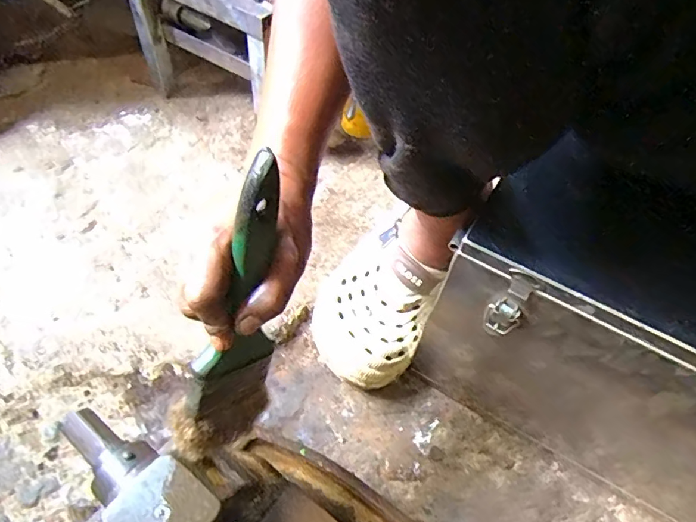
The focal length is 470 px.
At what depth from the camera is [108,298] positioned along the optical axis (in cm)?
52.4

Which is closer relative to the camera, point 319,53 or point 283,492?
point 319,53

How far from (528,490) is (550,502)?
22mm

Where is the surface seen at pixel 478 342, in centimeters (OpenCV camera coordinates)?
(11.0, 6.8, 39.9)

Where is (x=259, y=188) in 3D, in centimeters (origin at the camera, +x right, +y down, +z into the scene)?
(-4.6, -3.8, 24.4)

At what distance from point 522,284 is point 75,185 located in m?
0.581

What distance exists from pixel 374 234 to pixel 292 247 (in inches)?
9.70

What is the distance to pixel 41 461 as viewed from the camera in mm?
434

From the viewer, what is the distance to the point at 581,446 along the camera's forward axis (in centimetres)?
42.8

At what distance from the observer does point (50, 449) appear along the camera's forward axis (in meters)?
0.440

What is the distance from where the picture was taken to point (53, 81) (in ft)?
2.524

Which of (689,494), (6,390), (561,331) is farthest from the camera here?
(6,390)

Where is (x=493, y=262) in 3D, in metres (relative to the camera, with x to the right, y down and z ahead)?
(0.102, 0.001, 0.335)

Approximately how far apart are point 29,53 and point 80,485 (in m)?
0.740

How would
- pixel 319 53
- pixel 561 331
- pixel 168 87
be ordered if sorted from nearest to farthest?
pixel 319 53
pixel 561 331
pixel 168 87

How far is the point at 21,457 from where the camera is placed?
0.435 meters

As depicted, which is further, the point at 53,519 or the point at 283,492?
the point at 53,519

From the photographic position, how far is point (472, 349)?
41.3 cm

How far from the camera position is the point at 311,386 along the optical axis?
49.2cm

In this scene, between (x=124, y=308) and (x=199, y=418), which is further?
(x=124, y=308)

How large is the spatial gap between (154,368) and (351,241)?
0.267m

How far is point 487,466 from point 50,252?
21.53 inches

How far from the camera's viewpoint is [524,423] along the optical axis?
0.461 metres
